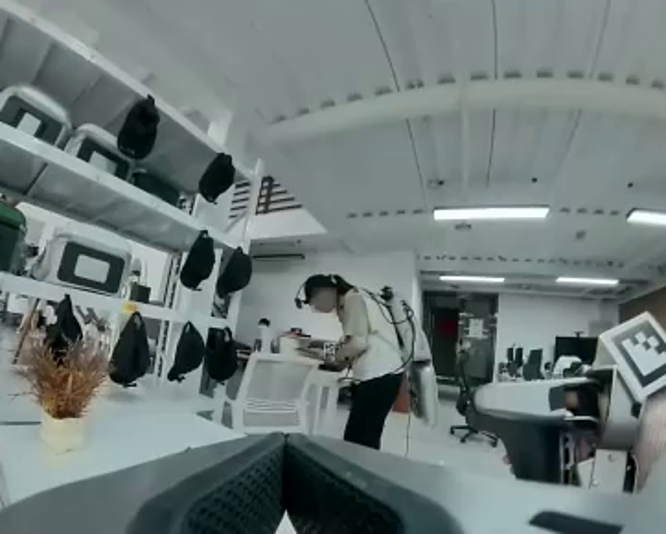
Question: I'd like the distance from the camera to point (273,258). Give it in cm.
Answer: 531.1 cm

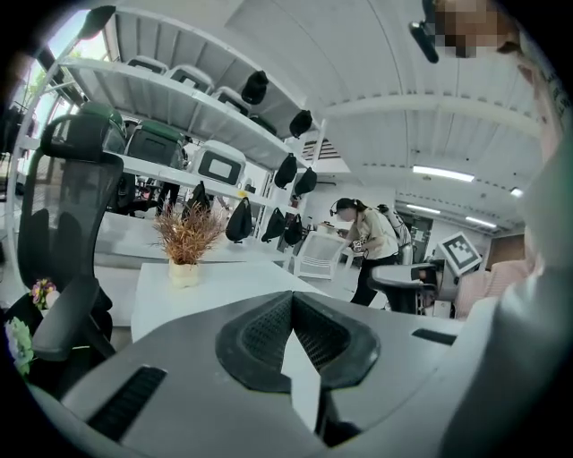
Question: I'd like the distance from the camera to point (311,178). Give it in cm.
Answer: 107.2 cm

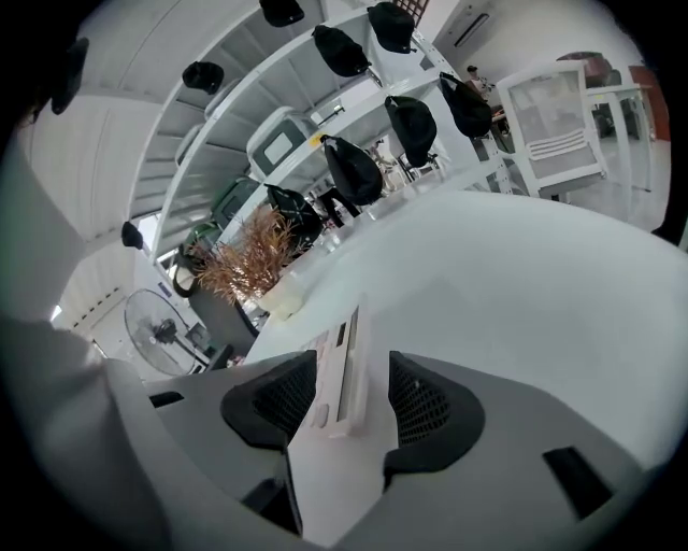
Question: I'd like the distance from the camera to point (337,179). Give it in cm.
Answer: 48.2 cm

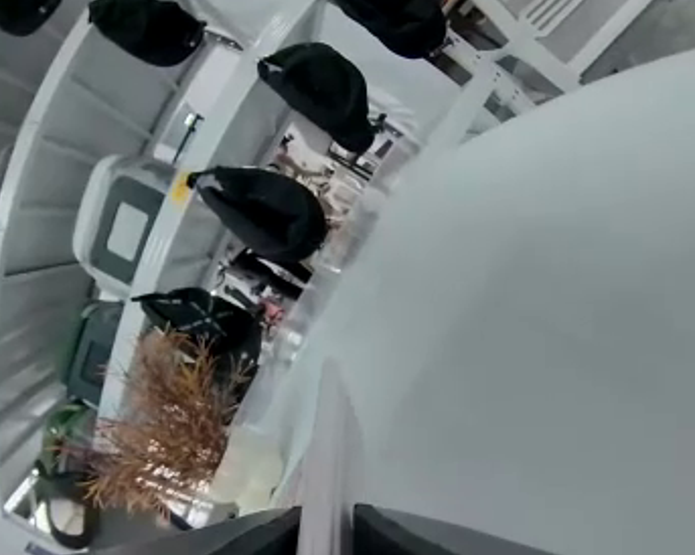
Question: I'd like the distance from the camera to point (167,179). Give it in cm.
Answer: 63.8 cm

